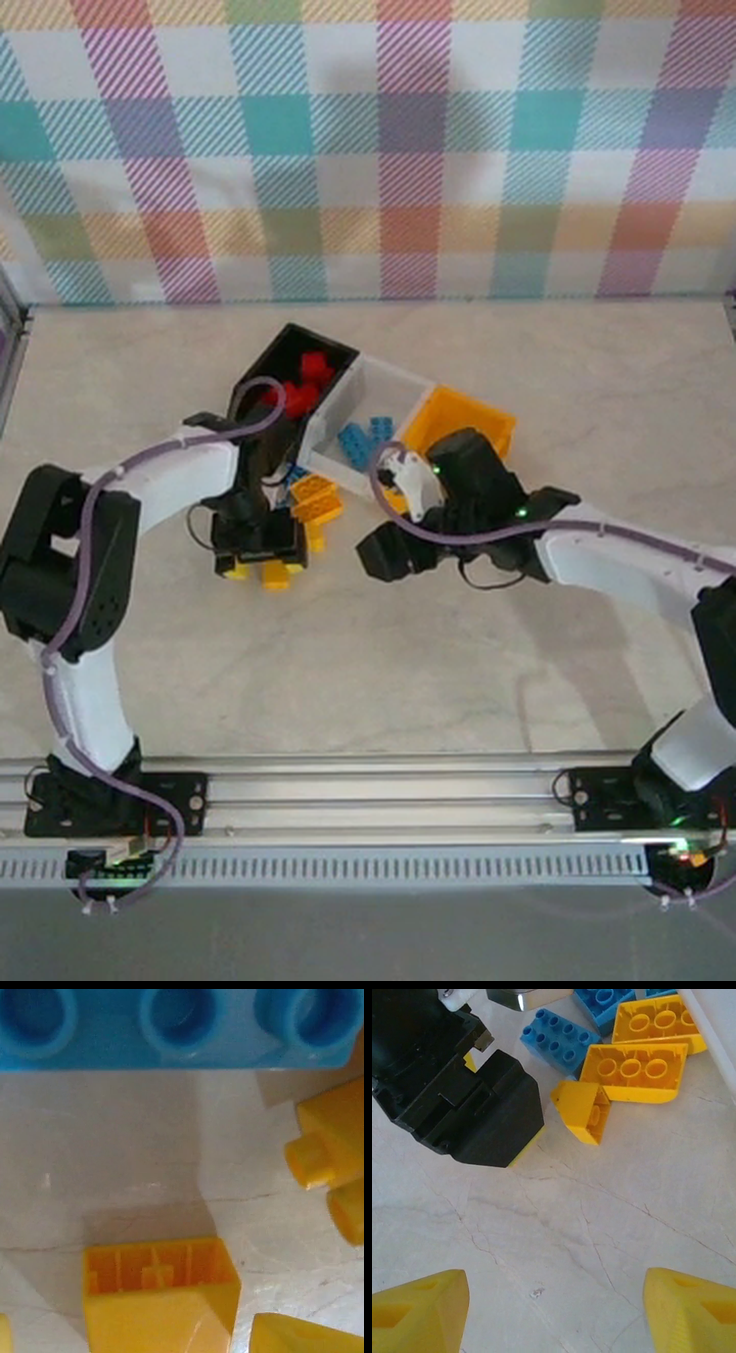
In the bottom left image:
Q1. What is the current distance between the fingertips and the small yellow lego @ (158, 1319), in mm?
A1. about 15 mm

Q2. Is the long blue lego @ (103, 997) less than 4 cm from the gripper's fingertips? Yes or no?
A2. no

